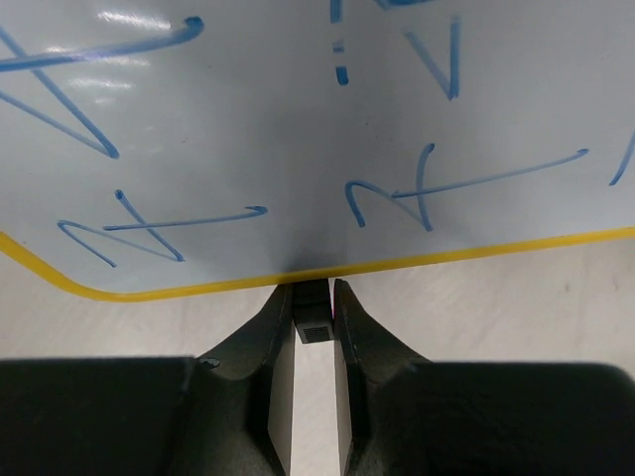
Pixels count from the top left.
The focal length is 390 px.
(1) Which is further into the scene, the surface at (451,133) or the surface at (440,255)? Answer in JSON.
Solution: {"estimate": "surface at (440,255)"}
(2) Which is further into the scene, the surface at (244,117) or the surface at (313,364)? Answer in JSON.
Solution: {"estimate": "surface at (313,364)"}
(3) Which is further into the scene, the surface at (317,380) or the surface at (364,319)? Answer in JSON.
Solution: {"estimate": "surface at (317,380)"}
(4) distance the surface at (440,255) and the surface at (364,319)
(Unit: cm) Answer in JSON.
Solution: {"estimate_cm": 4}
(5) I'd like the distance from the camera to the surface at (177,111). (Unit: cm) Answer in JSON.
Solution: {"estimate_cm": 7}
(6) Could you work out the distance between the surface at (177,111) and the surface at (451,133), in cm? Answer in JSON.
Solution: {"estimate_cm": 6}
